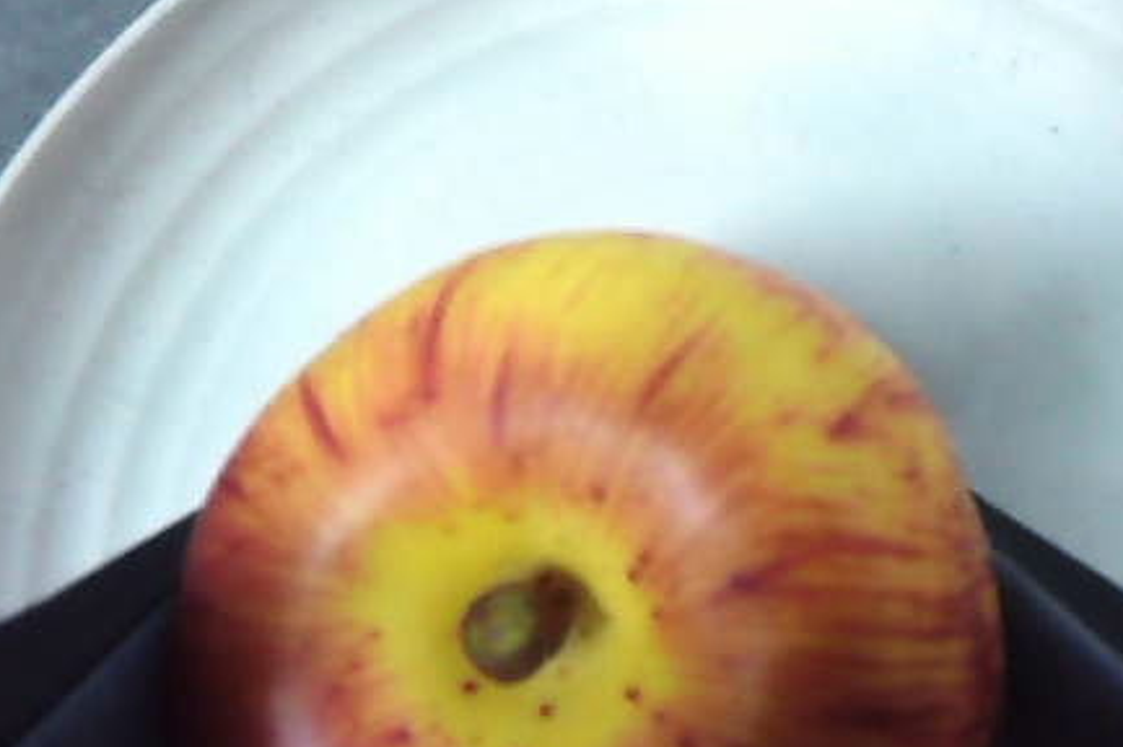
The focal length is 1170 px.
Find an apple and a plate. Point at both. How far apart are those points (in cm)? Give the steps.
Apple: pixel (590, 566), depth ~ 8.3 cm
Plate: pixel (810, 47), depth ~ 16.9 cm
Difference across the image ~ 6.1 cm
Depth difference = 16.9 - 8.3 = 8.6 cm
Straight-line distance = sqrt(difference across the image**2 + depth difference**2) = sqrt(6.1**2 + 8.6**2) = 10.5 cm
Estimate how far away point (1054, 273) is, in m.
0.160
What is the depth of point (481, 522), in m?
0.085
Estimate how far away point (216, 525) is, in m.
0.095
